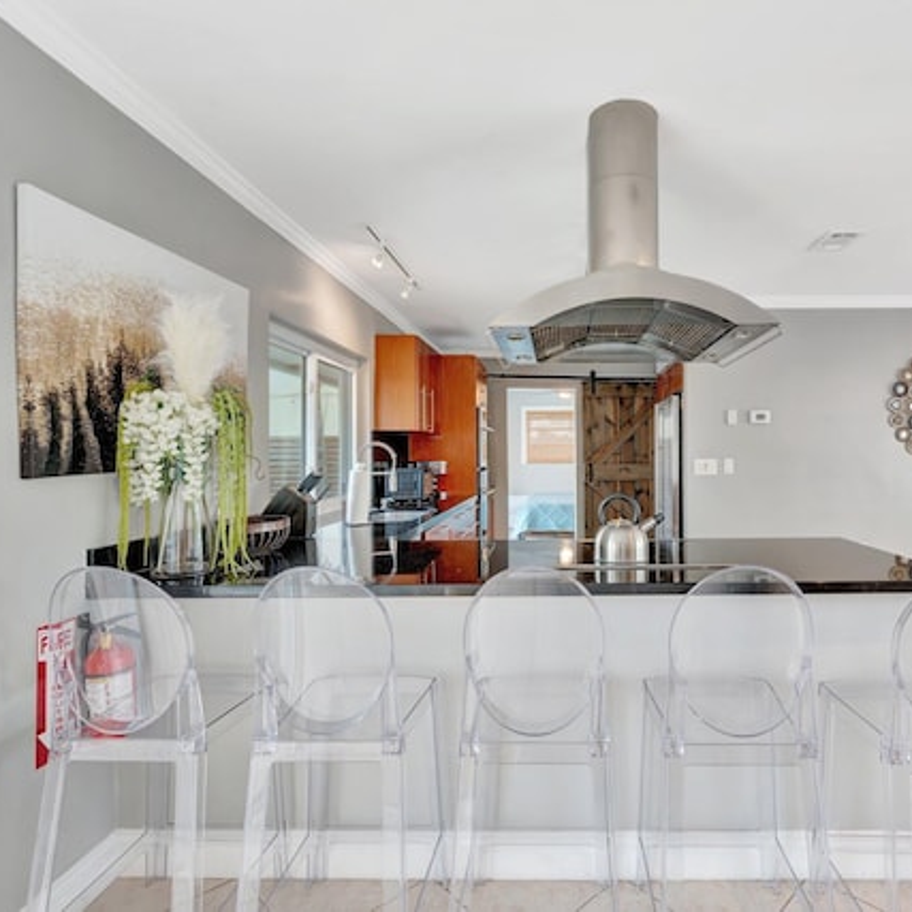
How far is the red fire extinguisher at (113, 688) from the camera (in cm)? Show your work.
Endpoints: (108, 629), (110, 736)
Real span ≈ 25.9 cm
Apparent span = √((110 − 108)² + (736 − 629)²) = 107 px
Focal length ≈ 720 px
Depth = focal length × real span / apparent span = 720 × 25.9 / 107 = 174.3 cm
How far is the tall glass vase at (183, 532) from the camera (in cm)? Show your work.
Endpoints: (192, 487), (178, 580)
Real span ≈ 28.7 cm
Apparent span = √((192 − 178)² + (580 − 487)²) = 94 px
Depth = focal length × real span / apparent span = 720 × 28.7 / 94 = 219.8 cm
